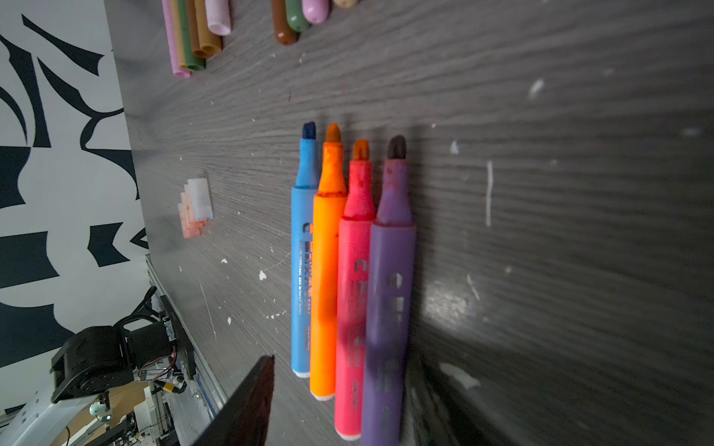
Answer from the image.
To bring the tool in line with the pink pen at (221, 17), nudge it left.
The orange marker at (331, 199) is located 6.0 centimeters from the end effector's fingertips.
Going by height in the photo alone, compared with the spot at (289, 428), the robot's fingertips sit higher.
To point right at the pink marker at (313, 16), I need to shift 0.9 centimeters left and 11.2 centimeters up.
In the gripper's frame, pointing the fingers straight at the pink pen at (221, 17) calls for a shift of 6.9 centimeters left and 12.4 centimeters up.
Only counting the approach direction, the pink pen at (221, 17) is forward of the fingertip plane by 12.3 centimeters.
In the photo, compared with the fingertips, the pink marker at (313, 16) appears higher.
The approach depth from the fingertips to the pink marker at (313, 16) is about 5.7 centimeters.
